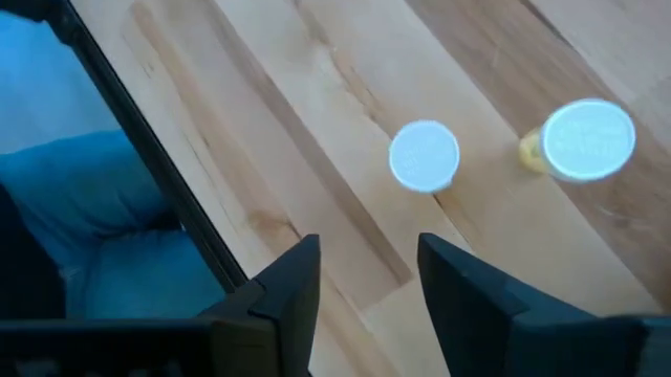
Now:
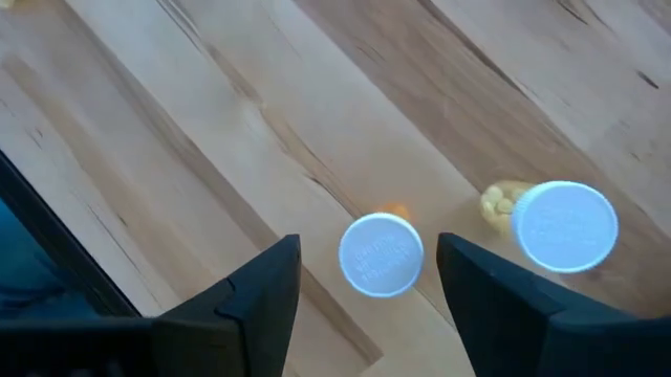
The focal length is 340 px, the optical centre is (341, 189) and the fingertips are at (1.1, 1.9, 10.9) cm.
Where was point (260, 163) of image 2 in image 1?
[326, 100]
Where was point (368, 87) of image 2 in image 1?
[428, 38]
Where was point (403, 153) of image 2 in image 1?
[452, 97]
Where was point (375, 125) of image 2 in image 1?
[430, 71]
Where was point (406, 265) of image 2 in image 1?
[445, 162]
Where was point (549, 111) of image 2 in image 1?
[597, 65]
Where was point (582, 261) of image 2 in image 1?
[598, 167]
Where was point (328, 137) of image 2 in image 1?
[387, 80]
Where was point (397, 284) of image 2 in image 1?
[436, 179]
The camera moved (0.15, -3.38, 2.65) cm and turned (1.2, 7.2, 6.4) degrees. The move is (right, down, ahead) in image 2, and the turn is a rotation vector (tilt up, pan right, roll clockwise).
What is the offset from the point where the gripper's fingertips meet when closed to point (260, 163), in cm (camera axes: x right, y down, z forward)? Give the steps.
Same point in image 1: (326, 100)
Lens distortion: small
With the camera's turn undone = (326, 100) rotated by (-1.2, -7.2, -6.4) degrees = (273, 111)
Disparity in y = 111 - 163 = -52 px
Pixels from centre = 111 - 189 = -78 px
Depth = (focal length · move down - pixels from centre · move ahead) / disparity = (340 · (-3.38) - (-78) · 2.65) / (-52) = (-1149.2 - (-206.7)) / (-52) = -942.5 / (-52) = 18.1 cm
Right of the camera = (x - centre x) · depth / focal length = (260 - 341) · 18.1 / 340 = -4.3 cm
Down from the camera = (y - centre y) · depth / focal length = (163 - 189) · 18.1 / 340 = -1.4 cm
Offset = (right, down, depth) - fingertips = (-4.3, -1.4, 18.1) - (1.1, 1.9, 10.9) = (-5.4, -3.3, 7.2) cm
If I closed now, would that point be between the fingertips? no
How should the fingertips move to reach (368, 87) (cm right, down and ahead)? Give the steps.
Same point in image 1: (428, 38)
Lens distortion: small
With the camera's turn undone = (428, 38) rotated by (-1.2, -7.2, -6.4) degrees = (367, 43)
Disparity in y = 43 - 87 = -44 px
Pixels from centre = 43 - 189 = -146 px
Depth = (focal length · move down - pixels from centre · move ahead) / disparity = (340 · (-3.38) - (-146) · 2.65) / (-44) = (-1149.2 - (-386.9)) / (-44) = -762.3 / (-44) = 17.3 cm
Right of the camera = (x - centre x) · depth / focal length = (368 - 341) · 17.3 / 340 = 1.4 cm
Down from the camera = (y - centre y) · depth / focal length = (87 - 189) · 17.3 / 340 = -5.2 cm
Offset = (right, down, depth) - fingertips = (1.4, -5.2, 17.3) - (1.1, 1.9, 10.9) = (0.3, -7.1, 6.4) cm
If I closed now, would that point be between the fingertips? no
